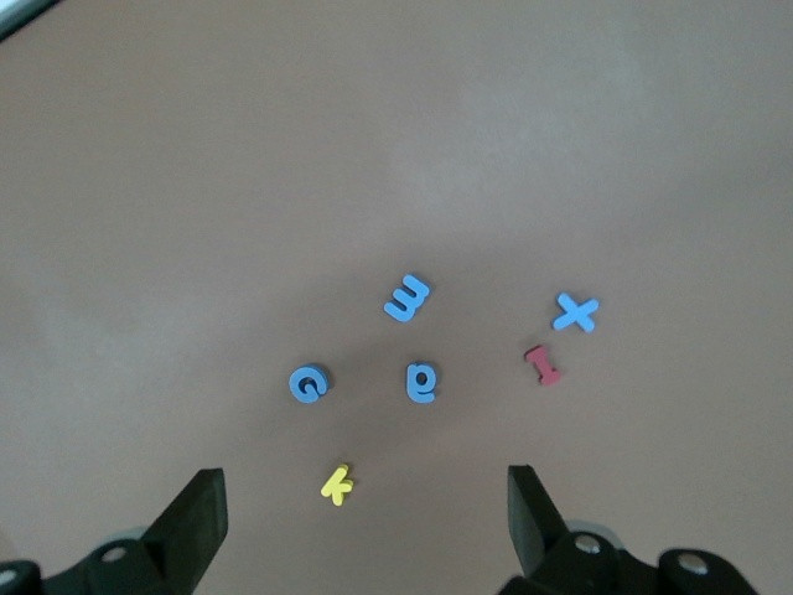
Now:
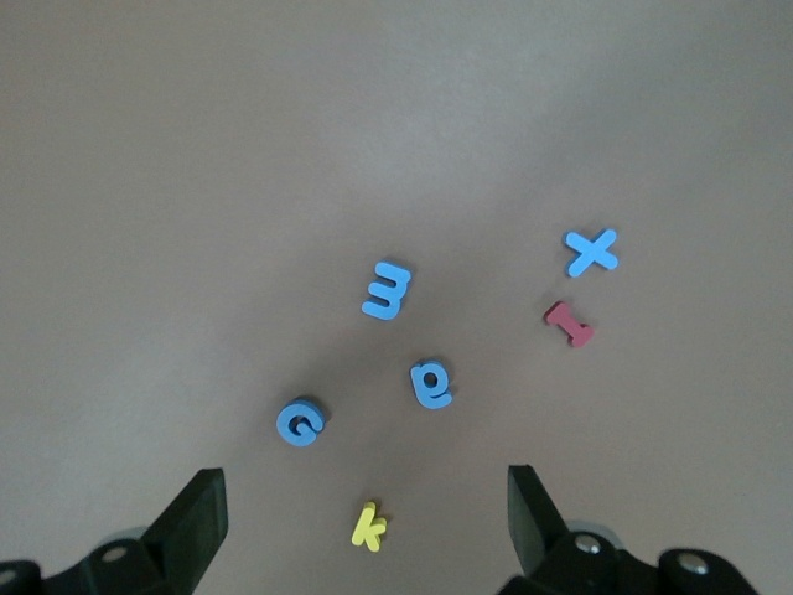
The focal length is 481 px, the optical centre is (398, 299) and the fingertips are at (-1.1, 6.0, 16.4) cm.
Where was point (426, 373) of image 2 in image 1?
[419, 373]
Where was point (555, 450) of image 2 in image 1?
[506, 461]
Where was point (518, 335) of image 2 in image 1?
[500, 363]
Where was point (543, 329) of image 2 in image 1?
[521, 363]
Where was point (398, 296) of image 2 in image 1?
[415, 305]
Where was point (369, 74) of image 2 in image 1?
[441, 129]
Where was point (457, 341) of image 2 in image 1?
[451, 354]
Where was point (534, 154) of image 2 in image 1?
[551, 225]
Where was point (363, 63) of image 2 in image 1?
[439, 120]
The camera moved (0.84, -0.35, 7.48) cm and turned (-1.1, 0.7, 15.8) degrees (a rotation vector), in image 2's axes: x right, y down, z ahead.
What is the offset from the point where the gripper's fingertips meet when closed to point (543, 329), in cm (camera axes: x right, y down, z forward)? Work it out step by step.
Same point in image 1: (521, 363)
Lens distortion: small
With the camera's turn undone = (521, 363) rotated by (1.1, -0.7, -15.8) degrees = (526, 319)
Shift in x = 526 - 543 = -17 px
Pixels from centre = 526 - 398 = 128 px
Depth = (focal length * move right - pixels from centre * move ahead) / shift = (481 * 0.84 - 128 * 7.48) / (-17) = (404.04 - 957.44) / (-17) = -553.4 / (-17) = 32.6 cm
Right of the camera = (x - centre x) * depth / focal length = (543 - 398) * 32.6 / 481 = 9.8 cm
Down from the camera = (y - centre y) * depth / focal length = (329 - 299) * 32.6 / 481 = 2.0 cm
From the fingertips = (right, down, depth) - fingertips = (9.8, 2.0, 32.6) - (-1.1, 6.0, 16.4) = (10.9, -4.0, 16.2) cm
Would closing now pinch that exact spot? no
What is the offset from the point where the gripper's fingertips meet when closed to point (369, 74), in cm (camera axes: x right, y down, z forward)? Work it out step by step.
Same point in image 1: (441, 129)
Lens distortion: small
With the camera's turn undone = (441, 129) rotated by (1.1, -0.7, -15.8) degrees = (386, 114)
Shift in y = 114 - 74 = 40 px
Pixels from centre = 114 - 299 = -185 px
Depth = (focal length * move down - pixels from centre * move ahead) / shift = (481 * (-0.35) - (-185) * 7.48) / 40 = (-168.35 - (-1383.8)) / 40 = 1215.45 / 40 = 30.4 cm
Right of the camera = (x - centre x) * depth / focal length = (369 - 398) * 30.4 / 481 = -1.8 cm
Down from the camera = (y - centre y) * depth / focal length = (74 - 299) * 30.4 / 481 = -14.2 cm
From the fingertips = (right, down, depth) - fingertips = (-1.8, -14.2, 30.4) - (-1.1, 6.0, 16.4) = (-0.7, -20.2, 14.0) cm
Would closing now pinch that exact spot? no
